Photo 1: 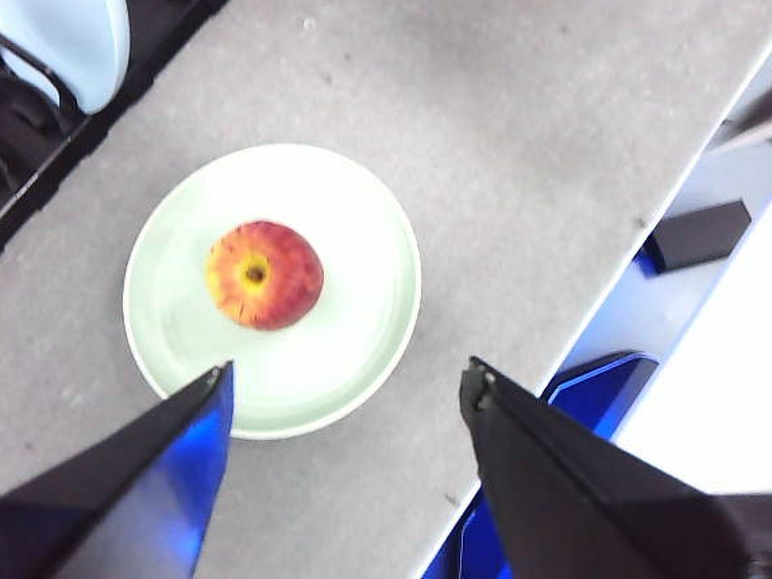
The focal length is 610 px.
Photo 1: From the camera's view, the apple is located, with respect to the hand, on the left.
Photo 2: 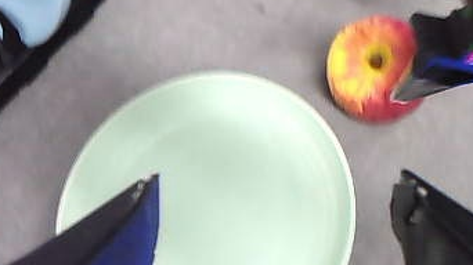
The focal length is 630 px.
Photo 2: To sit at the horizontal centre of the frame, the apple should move left.
